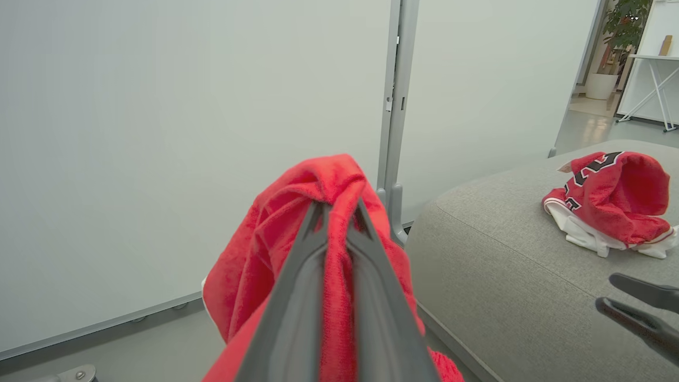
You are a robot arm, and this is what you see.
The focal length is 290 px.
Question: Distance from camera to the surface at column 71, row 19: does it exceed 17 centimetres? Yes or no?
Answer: yes

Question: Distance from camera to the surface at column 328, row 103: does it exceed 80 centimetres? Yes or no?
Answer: no

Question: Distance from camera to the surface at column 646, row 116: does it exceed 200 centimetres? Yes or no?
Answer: yes

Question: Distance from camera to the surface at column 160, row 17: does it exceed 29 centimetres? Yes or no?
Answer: yes

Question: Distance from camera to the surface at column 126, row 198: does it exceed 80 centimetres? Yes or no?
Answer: no

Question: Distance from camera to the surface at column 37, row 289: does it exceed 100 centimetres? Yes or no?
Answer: no

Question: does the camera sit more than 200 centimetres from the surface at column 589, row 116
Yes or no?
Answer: yes

